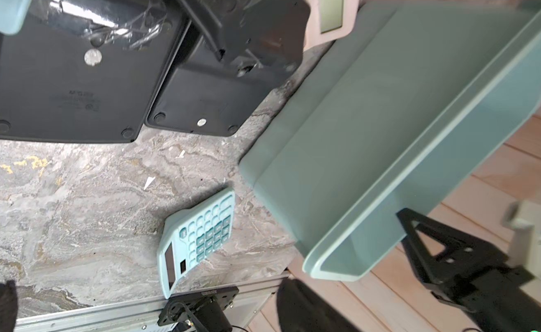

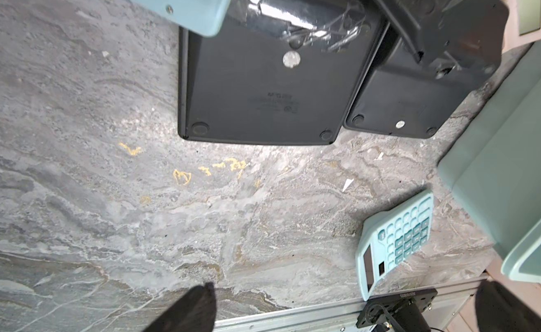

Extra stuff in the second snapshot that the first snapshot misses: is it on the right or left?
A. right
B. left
B.
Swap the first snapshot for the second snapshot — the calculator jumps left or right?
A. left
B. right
B.
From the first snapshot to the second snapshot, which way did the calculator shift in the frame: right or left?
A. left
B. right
B.
